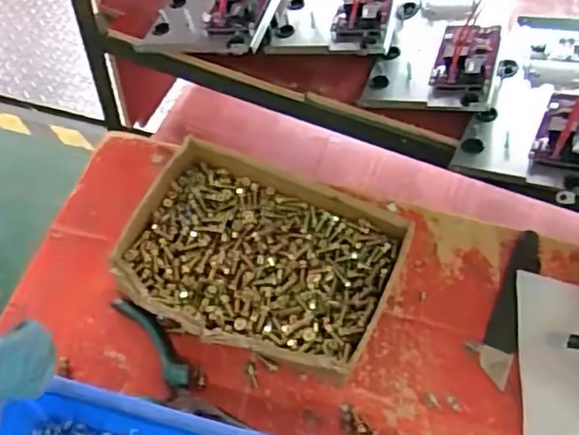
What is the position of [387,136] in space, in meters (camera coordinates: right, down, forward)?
(0.146, -0.120, 0.902)

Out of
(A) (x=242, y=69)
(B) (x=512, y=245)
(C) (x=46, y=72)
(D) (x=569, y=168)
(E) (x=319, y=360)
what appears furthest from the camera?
(C) (x=46, y=72)

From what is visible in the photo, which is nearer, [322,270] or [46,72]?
[322,270]

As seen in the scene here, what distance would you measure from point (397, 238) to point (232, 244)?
0.460ft

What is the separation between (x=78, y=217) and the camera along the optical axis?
53.8 centimetres

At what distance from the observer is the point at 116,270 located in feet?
1.522

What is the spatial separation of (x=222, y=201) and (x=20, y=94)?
1.281 metres

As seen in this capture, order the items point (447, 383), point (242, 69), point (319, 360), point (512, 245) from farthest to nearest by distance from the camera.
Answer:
point (242, 69), point (512, 245), point (447, 383), point (319, 360)

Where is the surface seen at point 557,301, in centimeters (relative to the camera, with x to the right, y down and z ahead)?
(22.3, 7.0, 50.5)

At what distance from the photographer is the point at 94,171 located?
1.858ft

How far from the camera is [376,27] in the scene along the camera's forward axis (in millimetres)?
878

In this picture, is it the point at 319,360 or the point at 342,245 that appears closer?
the point at 319,360

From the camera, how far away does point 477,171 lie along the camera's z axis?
31.36 inches

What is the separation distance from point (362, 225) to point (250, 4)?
477 millimetres

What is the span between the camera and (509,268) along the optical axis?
1.747 feet

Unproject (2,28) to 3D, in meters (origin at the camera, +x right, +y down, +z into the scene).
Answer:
(-0.828, -0.543, 1.747)

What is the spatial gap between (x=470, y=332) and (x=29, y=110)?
4.642 ft

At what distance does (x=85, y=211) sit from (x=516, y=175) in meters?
0.535

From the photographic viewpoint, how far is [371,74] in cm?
90.7

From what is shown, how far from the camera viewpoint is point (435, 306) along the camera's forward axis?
513 mm

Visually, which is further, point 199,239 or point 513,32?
point 513,32

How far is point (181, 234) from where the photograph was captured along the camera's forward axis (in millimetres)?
507

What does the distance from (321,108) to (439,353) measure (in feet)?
1.681
